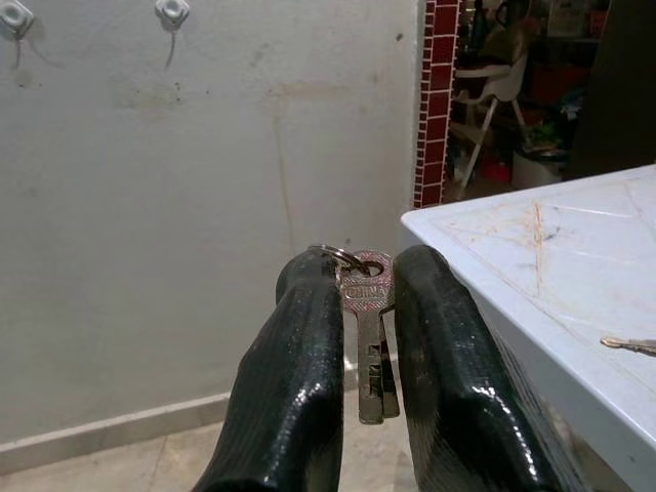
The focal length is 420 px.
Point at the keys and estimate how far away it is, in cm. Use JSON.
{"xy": [368, 338], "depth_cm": 9.4}
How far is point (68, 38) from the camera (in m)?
0.679
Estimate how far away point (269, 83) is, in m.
0.795
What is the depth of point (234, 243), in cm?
91.0
